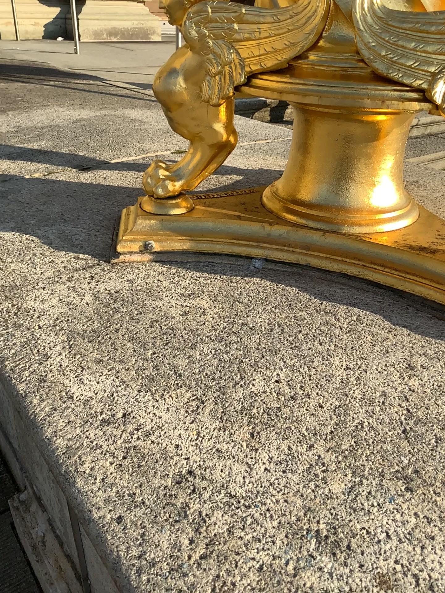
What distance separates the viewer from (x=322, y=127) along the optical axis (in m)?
0.90

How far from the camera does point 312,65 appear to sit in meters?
0.75

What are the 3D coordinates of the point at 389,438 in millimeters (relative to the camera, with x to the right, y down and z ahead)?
(193, 170, 569)

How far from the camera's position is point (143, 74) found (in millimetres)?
3361

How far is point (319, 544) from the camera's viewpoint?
46 centimetres

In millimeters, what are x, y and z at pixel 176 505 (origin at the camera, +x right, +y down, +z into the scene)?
(-45, 213, 488)

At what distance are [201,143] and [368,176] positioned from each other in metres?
0.32

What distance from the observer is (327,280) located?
879 millimetres

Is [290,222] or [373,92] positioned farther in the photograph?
[290,222]

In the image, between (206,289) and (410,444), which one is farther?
(206,289)

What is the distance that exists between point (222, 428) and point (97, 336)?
26cm

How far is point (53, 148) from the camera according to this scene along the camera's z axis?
1628mm

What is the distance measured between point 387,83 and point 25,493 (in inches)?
65.1

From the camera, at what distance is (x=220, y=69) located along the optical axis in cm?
81

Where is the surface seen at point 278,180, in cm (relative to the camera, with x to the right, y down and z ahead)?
(12, -23, 102)

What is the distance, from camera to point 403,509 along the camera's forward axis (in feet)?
1.60

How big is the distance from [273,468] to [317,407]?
11 centimetres

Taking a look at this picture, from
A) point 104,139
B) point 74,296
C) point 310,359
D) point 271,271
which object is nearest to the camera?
point 310,359

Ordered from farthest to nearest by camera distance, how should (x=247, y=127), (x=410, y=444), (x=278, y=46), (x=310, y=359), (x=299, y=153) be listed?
(x=247, y=127), (x=299, y=153), (x=278, y=46), (x=310, y=359), (x=410, y=444)

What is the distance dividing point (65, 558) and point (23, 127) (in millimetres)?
1491

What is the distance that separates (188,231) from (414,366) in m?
0.48

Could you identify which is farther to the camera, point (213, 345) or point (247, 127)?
point (247, 127)

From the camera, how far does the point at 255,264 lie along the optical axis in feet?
3.03
